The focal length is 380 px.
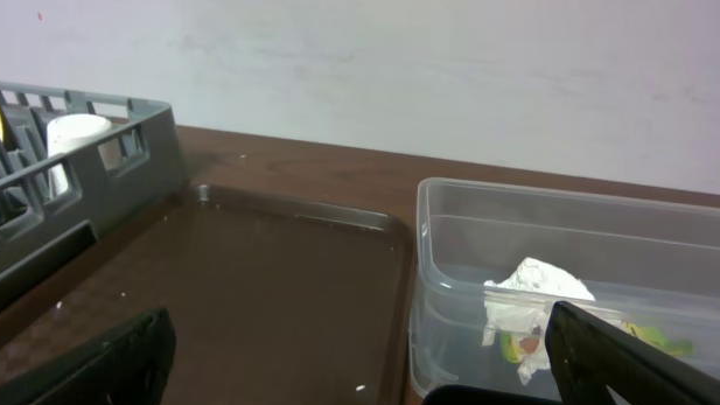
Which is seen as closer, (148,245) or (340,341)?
(340,341)

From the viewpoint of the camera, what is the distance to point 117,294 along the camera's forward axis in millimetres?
318

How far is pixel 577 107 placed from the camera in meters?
0.540

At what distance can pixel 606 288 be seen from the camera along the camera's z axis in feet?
1.166

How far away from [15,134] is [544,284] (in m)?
0.593

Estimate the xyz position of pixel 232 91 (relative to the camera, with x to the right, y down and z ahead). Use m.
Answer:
(-0.212, -0.185, 0.622)

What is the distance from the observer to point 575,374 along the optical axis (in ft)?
0.269

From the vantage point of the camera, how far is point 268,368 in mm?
270

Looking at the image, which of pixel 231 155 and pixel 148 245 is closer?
pixel 148 245

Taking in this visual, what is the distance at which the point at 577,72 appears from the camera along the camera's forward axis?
518 mm

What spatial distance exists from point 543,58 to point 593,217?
29.9 centimetres

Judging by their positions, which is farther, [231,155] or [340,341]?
[231,155]

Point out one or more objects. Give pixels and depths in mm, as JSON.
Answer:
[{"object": "tray", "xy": [251, 281], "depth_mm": 342}, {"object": "tub", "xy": [451, 259], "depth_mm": 344}]

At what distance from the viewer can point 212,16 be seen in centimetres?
56.8

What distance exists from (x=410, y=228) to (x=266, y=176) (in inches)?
8.73

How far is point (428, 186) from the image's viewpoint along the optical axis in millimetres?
297

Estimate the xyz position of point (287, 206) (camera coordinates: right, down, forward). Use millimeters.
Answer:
(-85, 4, 445)

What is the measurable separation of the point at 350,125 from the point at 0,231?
0.446 metres
